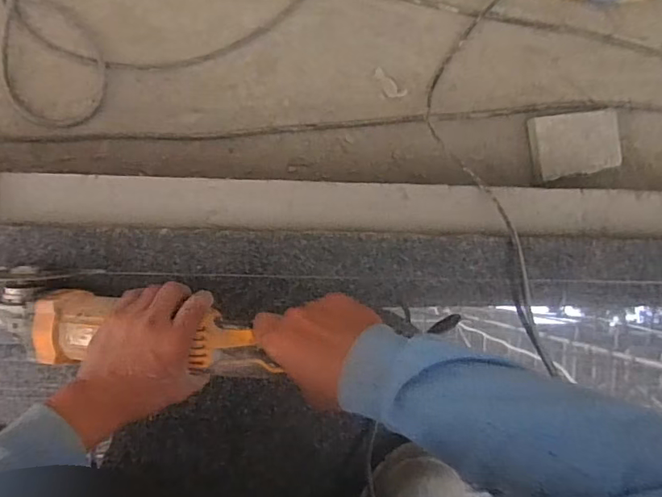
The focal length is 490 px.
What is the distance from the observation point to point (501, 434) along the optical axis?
31.1cm

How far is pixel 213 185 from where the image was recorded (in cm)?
59.6

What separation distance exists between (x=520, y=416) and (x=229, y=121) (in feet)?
1.949

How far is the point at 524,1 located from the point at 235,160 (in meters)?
0.521

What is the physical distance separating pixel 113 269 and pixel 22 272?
0.091m

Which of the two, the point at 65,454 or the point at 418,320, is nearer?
the point at 65,454

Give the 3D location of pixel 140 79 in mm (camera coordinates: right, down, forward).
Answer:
(-286, -252, 717)

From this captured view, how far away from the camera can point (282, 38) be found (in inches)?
30.18

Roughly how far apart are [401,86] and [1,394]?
68.6 centimetres

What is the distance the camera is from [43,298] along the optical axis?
45.4 cm

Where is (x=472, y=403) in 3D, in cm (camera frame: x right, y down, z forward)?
(8.8, 9.9, 32.3)

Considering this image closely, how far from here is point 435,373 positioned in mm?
341

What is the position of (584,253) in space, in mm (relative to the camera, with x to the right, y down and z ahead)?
(301, 7, 633)

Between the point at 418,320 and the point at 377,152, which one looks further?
the point at 377,152

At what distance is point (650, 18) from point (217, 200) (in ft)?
2.507

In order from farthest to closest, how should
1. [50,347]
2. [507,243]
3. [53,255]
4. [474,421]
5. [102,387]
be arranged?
[507,243] > [53,255] > [50,347] > [102,387] > [474,421]

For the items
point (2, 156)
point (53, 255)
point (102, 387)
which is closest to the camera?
point (102, 387)

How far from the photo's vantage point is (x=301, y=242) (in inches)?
22.51

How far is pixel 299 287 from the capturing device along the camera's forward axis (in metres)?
0.570

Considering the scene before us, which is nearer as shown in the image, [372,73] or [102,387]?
[102,387]

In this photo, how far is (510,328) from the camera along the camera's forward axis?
0.612 m

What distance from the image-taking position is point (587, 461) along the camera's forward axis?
28.5 centimetres

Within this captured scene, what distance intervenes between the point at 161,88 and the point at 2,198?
28.7 centimetres
